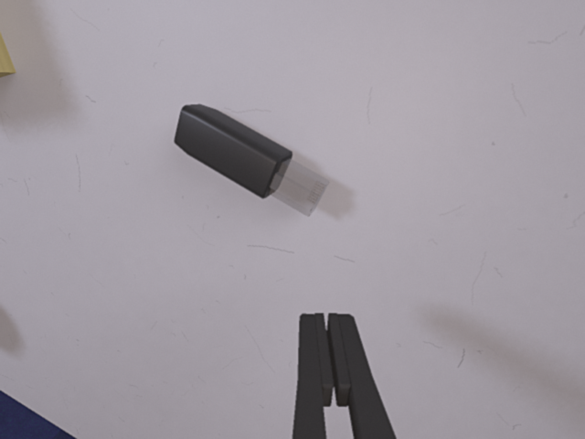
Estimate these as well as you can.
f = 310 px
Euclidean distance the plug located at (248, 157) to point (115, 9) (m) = 0.072
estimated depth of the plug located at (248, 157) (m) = 0.095
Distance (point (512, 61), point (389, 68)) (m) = 0.028
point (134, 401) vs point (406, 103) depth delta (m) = 0.114
